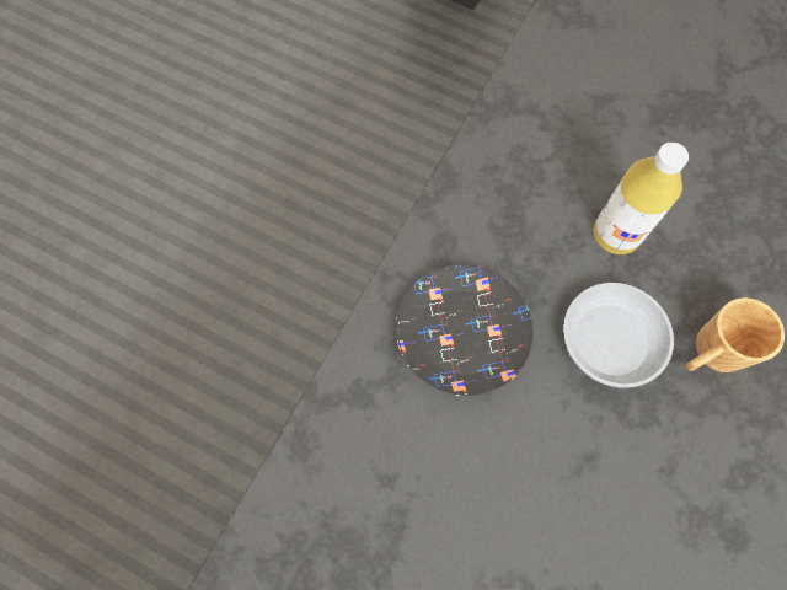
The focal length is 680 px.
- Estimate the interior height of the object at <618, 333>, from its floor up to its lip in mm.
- 25 millimetres.
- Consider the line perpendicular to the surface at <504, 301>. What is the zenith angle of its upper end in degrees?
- 24°.
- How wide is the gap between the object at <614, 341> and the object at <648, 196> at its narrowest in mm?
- 51 millimetres.
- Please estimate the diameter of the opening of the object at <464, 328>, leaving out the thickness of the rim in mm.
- 160 millimetres.
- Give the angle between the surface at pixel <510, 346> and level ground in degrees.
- 21°.
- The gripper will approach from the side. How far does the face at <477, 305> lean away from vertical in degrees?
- 90°.
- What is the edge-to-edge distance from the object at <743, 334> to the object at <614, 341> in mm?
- 18 millimetres.
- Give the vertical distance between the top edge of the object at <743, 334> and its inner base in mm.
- 66 millimetres.
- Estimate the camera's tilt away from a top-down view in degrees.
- 21°.
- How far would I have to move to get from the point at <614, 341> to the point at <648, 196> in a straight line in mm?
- 181 millimetres.
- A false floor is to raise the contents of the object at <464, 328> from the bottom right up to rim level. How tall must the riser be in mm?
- 15 millimetres.
